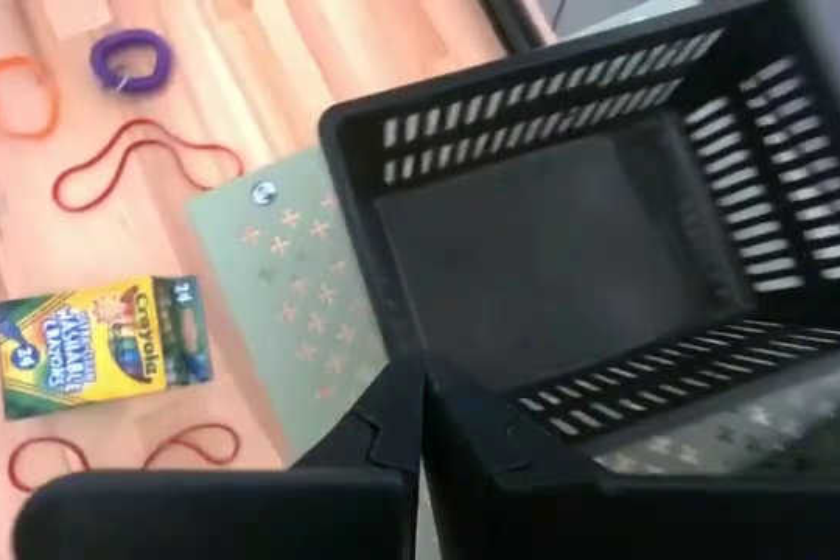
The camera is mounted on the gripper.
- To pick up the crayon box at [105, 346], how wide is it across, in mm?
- 68 millimetres, roughly.
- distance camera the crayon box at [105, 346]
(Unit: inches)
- Around 12.0 inches.
